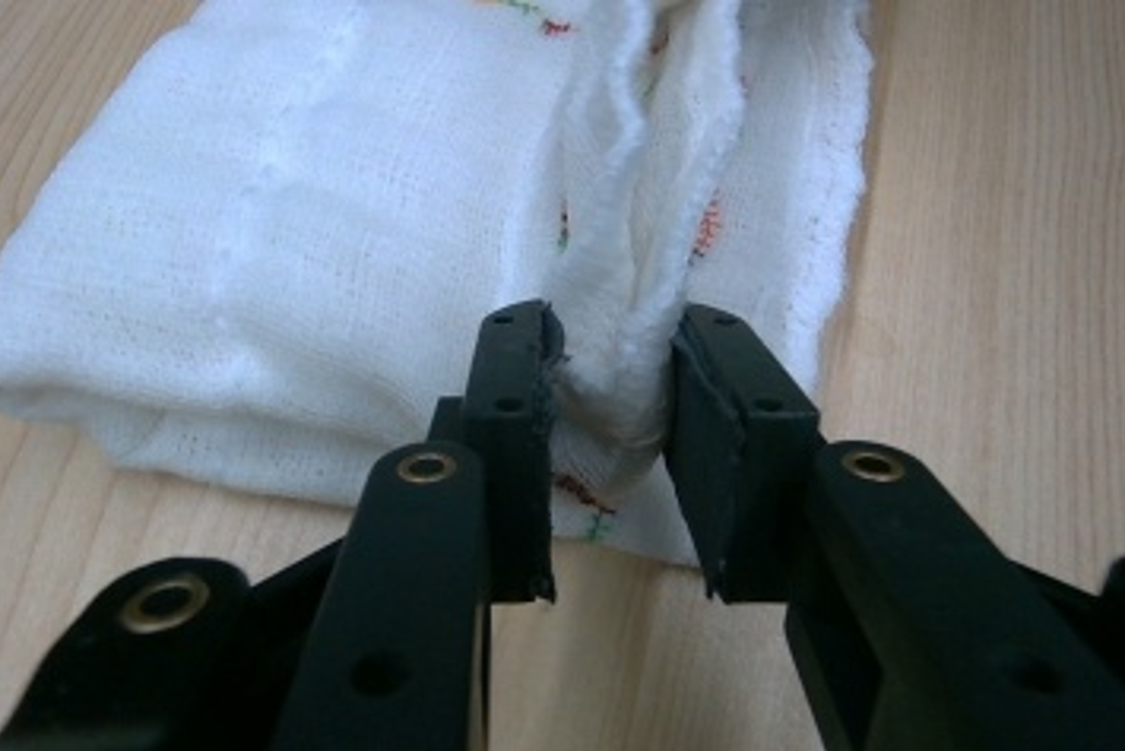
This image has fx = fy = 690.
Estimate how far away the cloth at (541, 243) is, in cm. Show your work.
Real size ≈ 14.9 cm
Endpoints: (62, 164), (838, 292)
Size in pixels = √((838 - 62)² + (292 - 164)²) = 786 px
Depth = focal length · real size / size in pixels = 690 · 14.9 / 786 = 13.1 cm
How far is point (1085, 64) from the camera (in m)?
0.166
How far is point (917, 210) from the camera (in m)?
0.151
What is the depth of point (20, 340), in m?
0.115
